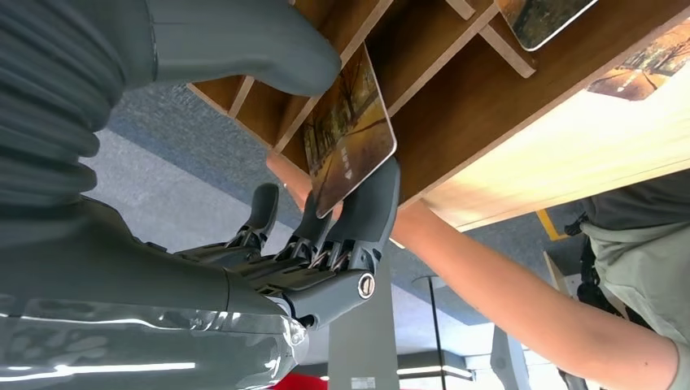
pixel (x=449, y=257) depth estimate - 390 millimetres
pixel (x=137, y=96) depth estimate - 1167 millimetres
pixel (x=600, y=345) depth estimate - 389 millimetres
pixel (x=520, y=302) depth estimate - 389 millimetres
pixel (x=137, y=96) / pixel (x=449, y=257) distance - 1167 millimetres
